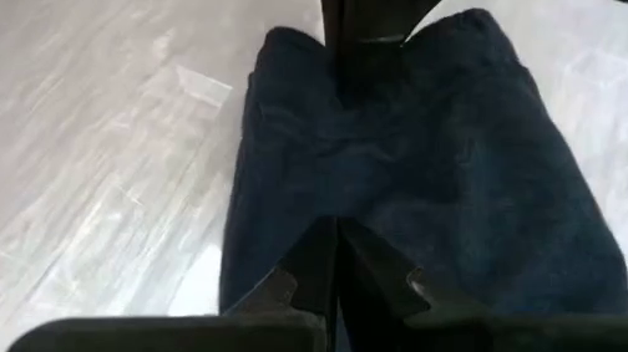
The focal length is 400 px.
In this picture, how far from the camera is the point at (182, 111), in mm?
Approximately 183mm
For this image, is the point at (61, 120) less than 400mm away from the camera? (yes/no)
Yes
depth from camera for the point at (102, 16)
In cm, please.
Approximately 19.6cm
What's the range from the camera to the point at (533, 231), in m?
Approximately 0.185m
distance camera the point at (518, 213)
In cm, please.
Approximately 18.8cm
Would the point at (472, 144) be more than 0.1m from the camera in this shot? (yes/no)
Yes
